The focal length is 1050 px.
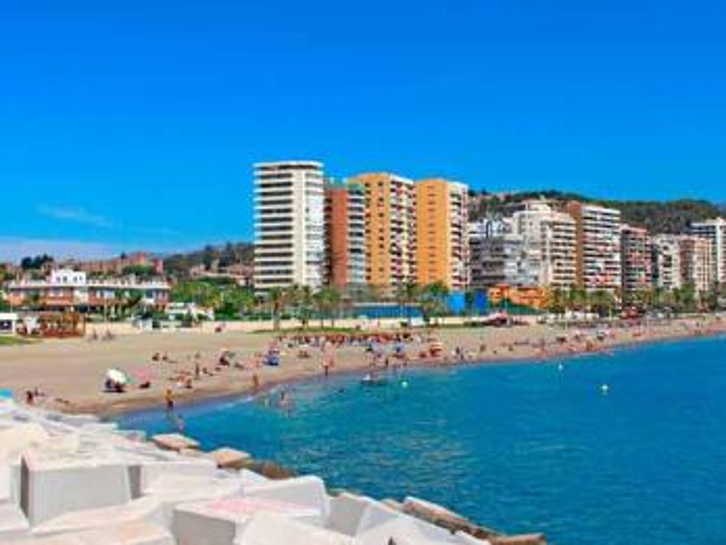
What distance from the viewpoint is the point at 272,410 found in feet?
152

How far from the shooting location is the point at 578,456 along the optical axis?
1299 inches

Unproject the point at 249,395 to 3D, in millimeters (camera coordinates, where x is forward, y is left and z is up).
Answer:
(52790, 5703, -6183)

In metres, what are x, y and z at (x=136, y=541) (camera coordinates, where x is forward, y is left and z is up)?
(9.48, 2.04, -2.42)

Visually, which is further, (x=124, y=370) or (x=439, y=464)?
(x=124, y=370)

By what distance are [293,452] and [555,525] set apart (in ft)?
42.7

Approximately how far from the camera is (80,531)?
32.6 ft

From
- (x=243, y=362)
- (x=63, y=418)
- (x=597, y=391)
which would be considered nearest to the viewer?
(x=63, y=418)

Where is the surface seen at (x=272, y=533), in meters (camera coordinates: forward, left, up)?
(9.94, 0.86, -2.46)

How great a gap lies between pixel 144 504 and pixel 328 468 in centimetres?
1856

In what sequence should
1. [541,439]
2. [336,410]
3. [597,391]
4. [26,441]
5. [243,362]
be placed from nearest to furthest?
[26,441], [541,439], [336,410], [597,391], [243,362]

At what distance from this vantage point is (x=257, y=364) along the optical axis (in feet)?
226

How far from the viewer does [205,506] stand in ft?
37.7

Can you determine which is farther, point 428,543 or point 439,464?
point 439,464

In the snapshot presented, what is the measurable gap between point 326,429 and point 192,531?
28839 mm

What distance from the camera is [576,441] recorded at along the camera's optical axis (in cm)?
3668

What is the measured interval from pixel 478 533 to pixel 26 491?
933 cm

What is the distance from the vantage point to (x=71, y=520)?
34.6 ft

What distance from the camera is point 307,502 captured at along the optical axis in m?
13.4

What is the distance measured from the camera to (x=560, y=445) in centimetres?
3528

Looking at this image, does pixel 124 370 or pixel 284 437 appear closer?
pixel 284 437

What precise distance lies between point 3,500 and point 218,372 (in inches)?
2093

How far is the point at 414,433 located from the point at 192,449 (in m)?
13.3
